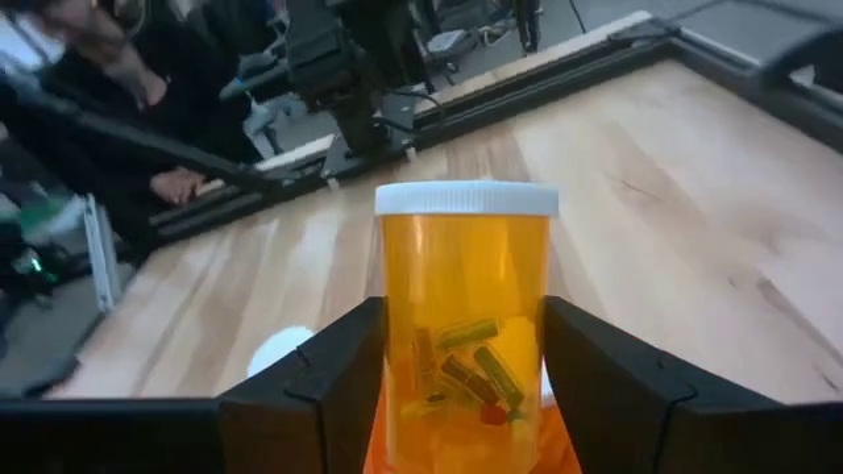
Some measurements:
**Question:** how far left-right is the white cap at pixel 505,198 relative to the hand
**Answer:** Right: 0.6 cm.

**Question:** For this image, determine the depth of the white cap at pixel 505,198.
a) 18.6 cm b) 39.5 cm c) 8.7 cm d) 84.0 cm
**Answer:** c

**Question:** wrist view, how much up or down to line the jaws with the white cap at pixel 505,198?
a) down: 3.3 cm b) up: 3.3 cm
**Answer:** b

